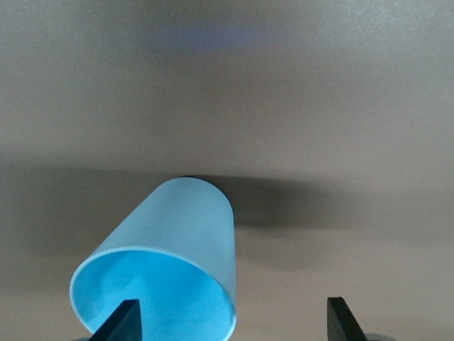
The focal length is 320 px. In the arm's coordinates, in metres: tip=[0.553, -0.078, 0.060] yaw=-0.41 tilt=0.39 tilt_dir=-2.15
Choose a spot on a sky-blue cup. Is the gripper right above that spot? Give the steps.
Sky-blue cup: pixel (187, 289)
Going straight down, the gripper lands at: (235, 302)
Offset right in the image ≈ -0.033 m
Offset up in the image ≈ -0.017 m, ignoring height (the point only appears above the landing spot because of the viewpoint)
Image right, in the arm's axes = (cos(yaw), sin(yaw)) = (cos(-0.41), sin(-0.41)) = (0.917, -0.399)
Image up, in the arm's axes = (-sin(yaw), cos(yaw)) = (0.399, 0.917)
Move = offset right * image right + offset up * image up = -0.033 * (0.917, -0.399) + (-0.017) * (0.399, 0.917) = (-0.037, -0.002) m
Goal = tip + move = (0.553, -0.078) + (-0.037, -0.002) = (0.516, -0.080) m
Length of the move = sqrt((-0.037)^2 + (-0.002)^2) = 0.037 m
Lined up (within 0.02 m)? 0.037 >= 0.02, so no
